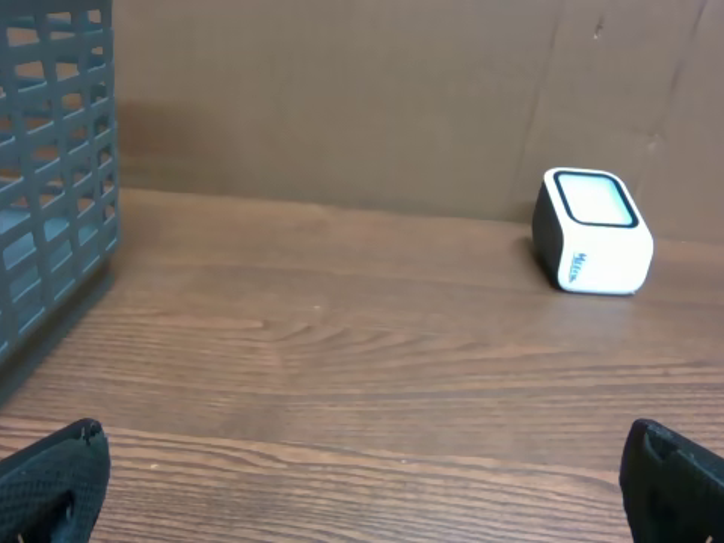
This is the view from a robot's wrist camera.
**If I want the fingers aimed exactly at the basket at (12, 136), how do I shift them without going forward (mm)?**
left: 187; up: 23

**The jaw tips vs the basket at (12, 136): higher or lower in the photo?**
lower

